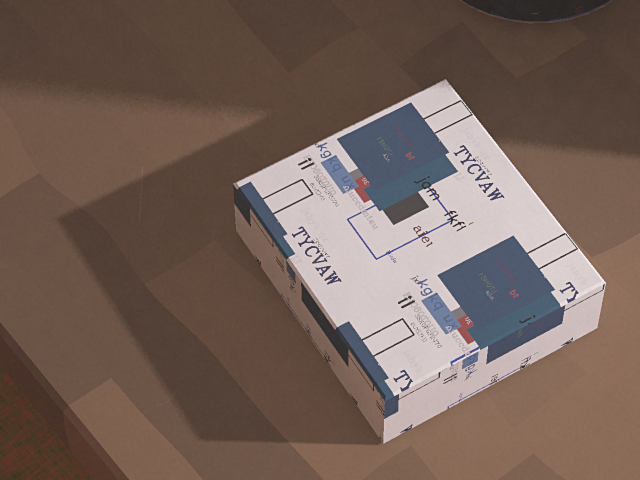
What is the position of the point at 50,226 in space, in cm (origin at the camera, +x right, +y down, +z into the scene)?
(-8.1, -0.4, 66.7)

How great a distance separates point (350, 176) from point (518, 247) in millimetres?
53

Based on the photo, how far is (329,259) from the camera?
24.74 inches

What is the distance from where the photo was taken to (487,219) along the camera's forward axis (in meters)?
0.635

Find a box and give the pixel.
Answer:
(417, 258)

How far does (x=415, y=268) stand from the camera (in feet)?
2.056

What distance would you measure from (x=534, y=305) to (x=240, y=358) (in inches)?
3.42

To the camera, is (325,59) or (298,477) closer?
(298,477)

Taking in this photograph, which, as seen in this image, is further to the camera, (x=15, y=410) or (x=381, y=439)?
(x=15, y=410)

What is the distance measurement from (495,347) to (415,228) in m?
0.043

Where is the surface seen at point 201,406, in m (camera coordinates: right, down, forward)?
(-0.034, 0.047, 0.633)

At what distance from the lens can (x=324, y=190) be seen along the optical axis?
2.104 ft

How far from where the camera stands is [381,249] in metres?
0.630

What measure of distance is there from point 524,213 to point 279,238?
0.070 metres

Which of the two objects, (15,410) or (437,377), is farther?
(15,410)

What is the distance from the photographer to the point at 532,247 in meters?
0.630

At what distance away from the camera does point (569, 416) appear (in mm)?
631

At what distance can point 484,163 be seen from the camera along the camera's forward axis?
25.43 inches
